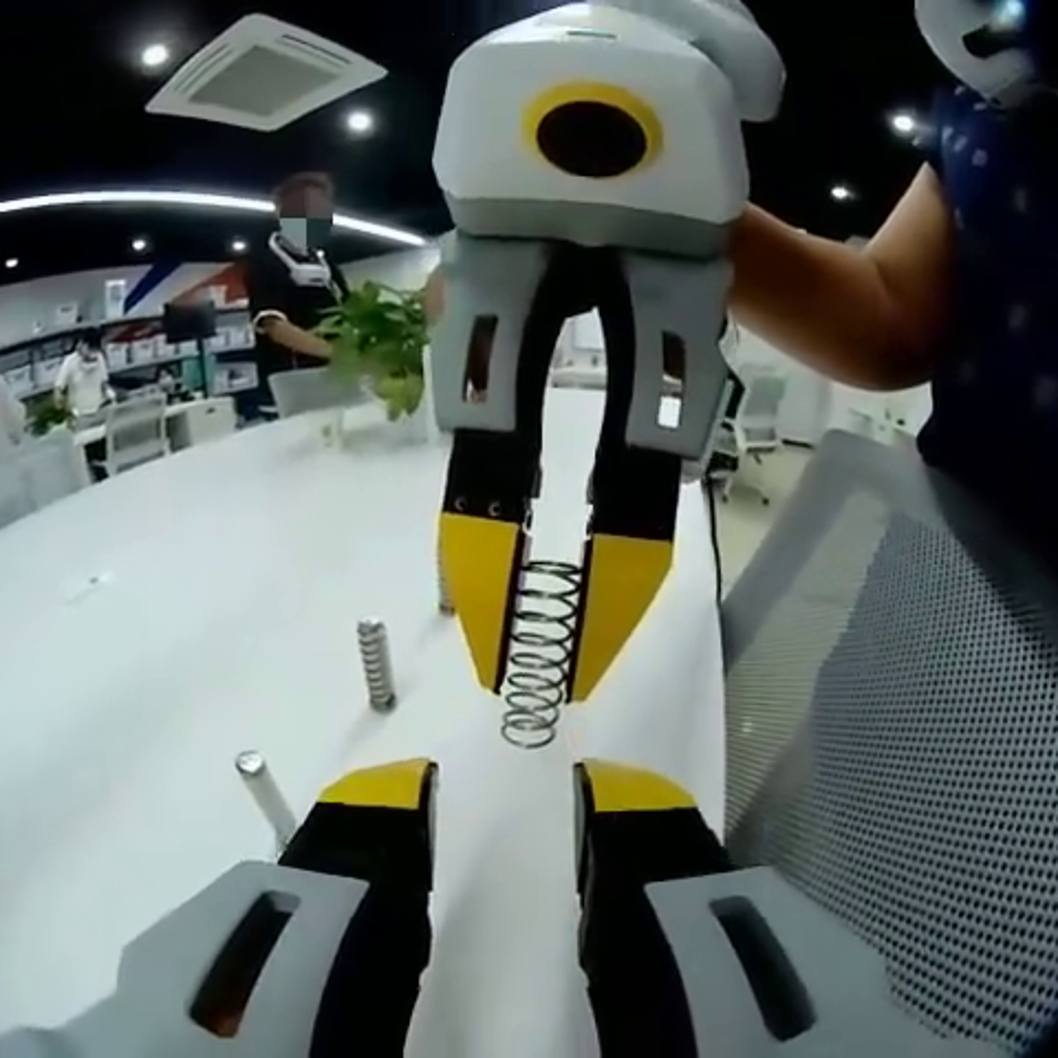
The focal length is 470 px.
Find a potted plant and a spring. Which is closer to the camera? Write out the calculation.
Potted plant: pixel (375, 331), depth ~ 72.1 cm
Spring: pixel (541, 682), depth ~ 11.6 cm
Depths: 11.6 < 72.1
Answer: spring
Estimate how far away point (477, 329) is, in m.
0.116
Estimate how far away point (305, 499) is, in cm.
57.7
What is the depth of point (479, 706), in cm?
24.9
